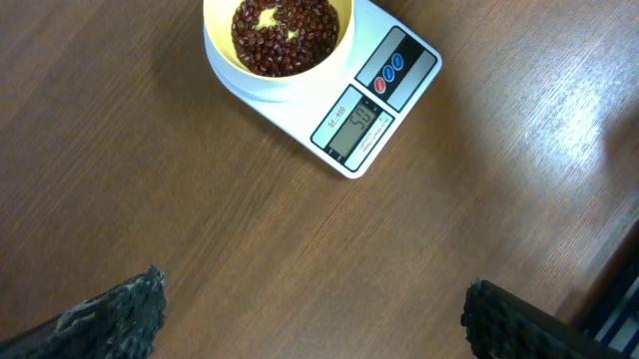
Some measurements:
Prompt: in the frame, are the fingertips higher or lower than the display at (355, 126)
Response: The fingertips are lower in the frame.

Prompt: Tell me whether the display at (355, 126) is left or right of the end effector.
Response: My answer: right.

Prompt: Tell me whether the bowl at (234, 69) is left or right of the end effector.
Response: My answer: left.

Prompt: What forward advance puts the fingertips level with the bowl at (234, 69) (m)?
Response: About 0.197 m along the axis.

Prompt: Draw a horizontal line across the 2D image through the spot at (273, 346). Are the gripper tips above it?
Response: Yes.

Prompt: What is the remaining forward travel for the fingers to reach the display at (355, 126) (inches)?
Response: Approximately 9.2 in.

